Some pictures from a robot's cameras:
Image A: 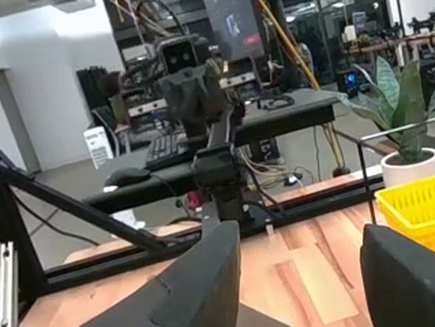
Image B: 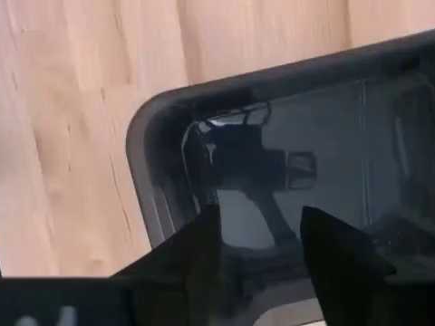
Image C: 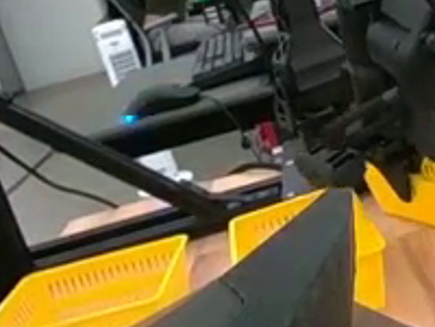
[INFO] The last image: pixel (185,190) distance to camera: 0.805 m
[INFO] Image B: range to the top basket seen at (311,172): 0.234 m
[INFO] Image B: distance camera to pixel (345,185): 0.233 m
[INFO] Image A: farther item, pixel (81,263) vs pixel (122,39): pixel (122,39)
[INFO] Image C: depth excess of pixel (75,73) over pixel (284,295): 5.026 m
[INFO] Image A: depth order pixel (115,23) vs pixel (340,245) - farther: pixel (115,23)
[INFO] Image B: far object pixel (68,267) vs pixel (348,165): pixel (68,267)
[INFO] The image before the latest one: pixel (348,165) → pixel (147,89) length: 0.177 m
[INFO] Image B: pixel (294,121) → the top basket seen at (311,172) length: 0.044 m
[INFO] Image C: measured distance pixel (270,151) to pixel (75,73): 4.264 m
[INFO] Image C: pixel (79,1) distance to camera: 4.981 m
